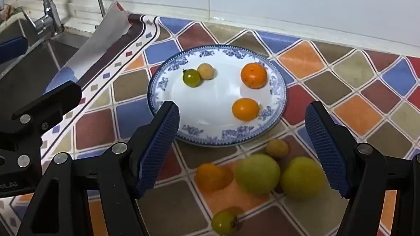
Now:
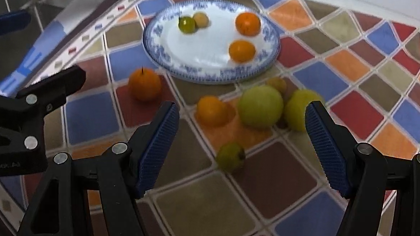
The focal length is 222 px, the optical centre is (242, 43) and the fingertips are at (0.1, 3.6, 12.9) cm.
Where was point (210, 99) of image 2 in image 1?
[209, 165]
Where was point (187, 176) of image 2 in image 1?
[184, 234]
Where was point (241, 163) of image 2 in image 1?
[235, 229]
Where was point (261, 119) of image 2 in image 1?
[259, 185]
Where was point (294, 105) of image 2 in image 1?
[290, 175]
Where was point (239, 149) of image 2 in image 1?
[232, 218]
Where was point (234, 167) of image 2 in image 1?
[227, 232]
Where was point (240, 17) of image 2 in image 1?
[246, 70]
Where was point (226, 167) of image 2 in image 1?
[221, 230]
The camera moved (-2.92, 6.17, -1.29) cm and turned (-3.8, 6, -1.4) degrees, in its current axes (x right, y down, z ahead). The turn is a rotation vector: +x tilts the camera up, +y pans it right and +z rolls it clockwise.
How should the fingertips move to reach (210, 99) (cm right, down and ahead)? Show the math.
Match in image 1: (209, 165)
Lens distortion: too large to triangulate
Depth ~ 23.0 cm
Right of the camera ~ -3.4 cm
Down from the camera ~ 6.0 cm
Offset = (right, down, depth) - fingertips = (-3.4, 6.0, 23.0) - (0.1, 3.6, 12.9) = (-3.5, 2.4, 10.1) cm
Between the fingers? no
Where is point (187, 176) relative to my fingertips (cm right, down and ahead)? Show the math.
Match in image 1: (184, 234)
Lens distortion: too large to triangulate
Depth ~ 18.1 cm
Right of the camera ~ -5.3 cm
Down from the camera ~ 12.8 cm
Offset = (right, down, depth) - fingertips = (-5.3, 12.8, 18.1) - (0.1, 3.6, 12.9) = (-5.4, 9.2, 5.2) cm
Between the fingers? no
